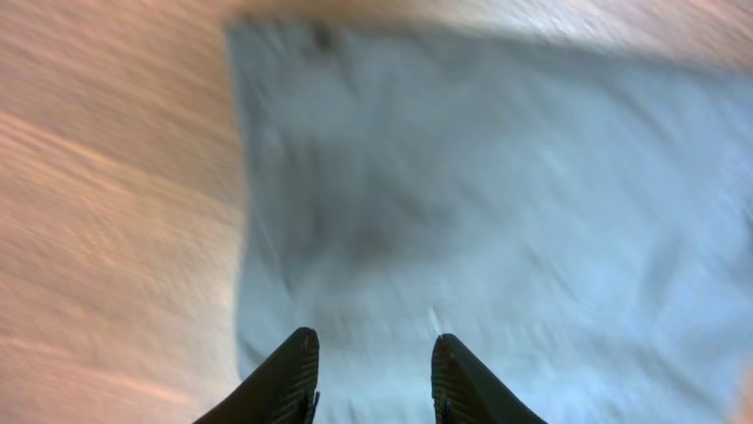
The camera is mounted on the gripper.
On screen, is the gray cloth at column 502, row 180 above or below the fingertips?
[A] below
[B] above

[B] above

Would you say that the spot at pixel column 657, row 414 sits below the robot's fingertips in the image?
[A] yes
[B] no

[A] yes

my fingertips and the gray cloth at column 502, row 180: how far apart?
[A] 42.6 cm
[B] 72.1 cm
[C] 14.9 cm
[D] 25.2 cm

[C] 14.9 cm

